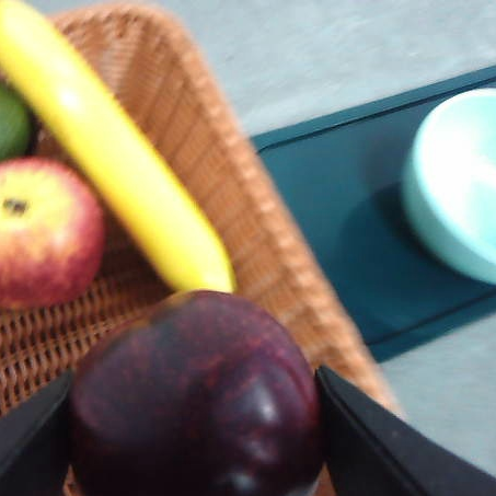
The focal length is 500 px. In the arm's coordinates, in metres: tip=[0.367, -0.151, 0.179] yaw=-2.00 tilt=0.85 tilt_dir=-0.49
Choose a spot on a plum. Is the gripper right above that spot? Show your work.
Plum: pixel (197, 410)
Spot straight below the gripper: (202, 383)
Error right in the image ~ -0.003 m
Error up in the image ~ -0.013 m
Image right, in the arm's axes = (cos(yaw), sin(yaw)) = (cos(-2.00), sin(-2.00)) = (-0.416, -0.909)
Image up, in the arm's axes = (-sin(yaw), cos(yaw)) = (0.909, -0.416)
Move = error right * image right + error up * image up = -0.003 * (-0.416, -0.909) + (-0.013) * (0.909, -0.416) = (-0.011, 0.008) m
New position = tip + move = (0.367, -0.151) + (-0.011, 0.008) = (0.356, -0.143) m
Distance to move = sqrt((-0.011)**2 + 0.008**2) = 0.014 m
Lined up (within 0.02 m)? 0.014 < 0.02, so yes
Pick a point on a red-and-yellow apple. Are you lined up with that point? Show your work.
Red-and-yellow apple: pixel (27, 231)
Spot straight below the gripper: (202, 383)
Error right in the image ~ -0.070 m
Error up in the image ~ 0.081 m
Image right, in the arm's axes = (cos(yaw), sin(yaw)) = (cos(-2.00), sin(-2.00)) = (-0.416, -0.909)
Image up, in the arm's axes = (-sin(yaw), cos(yaw)) = (0.909, -0.416)
Move = error right * image right + error up * image up = -0.070 * (-0.416, -0.909) + 0.081 * (0.909, -0.416) = (0.103, 0.030) m
New position = tip + move = (0.367, -0.151) + (0.103, 0.030) = (0.470, -0.121) m
Distance to move = sqrt(0.103**2 + 0.030**2) = 0.107 m
Lined up (within 0.02 m)? 0.107 >= 0.02, so no
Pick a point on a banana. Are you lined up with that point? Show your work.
Banana: pixel (108, 163)
Spot straight below the gripper: (202, 383)
Error right in the image ~ -0.042 m
Error up in the image ~ 0.135 m
Image right, in the arm's axes = (cos(yaw), sin(yaw)) = (cos(-2.00), sin(-2.00)) = (-0.416, -0.909)
Image up, in the arm's axes = (-sin(yaw), cos(yaw)) = (0.909, -0.416)
Move = error right * image right + error up * image up = -0.042 * (-0.416, -0.909) + 0.135 * (0.909, -0.416) = (0.140, -0.018) m
New position = tip + move = (0.367, -0.151) + (0.140, -0.018) = (0.507, -0.169) m
Distance to move = sqrt(0.140**2 + (-0.018)**2) = 0.141 m
Lined up (within 0.02 m)? 0.141 >= 0.02, so no
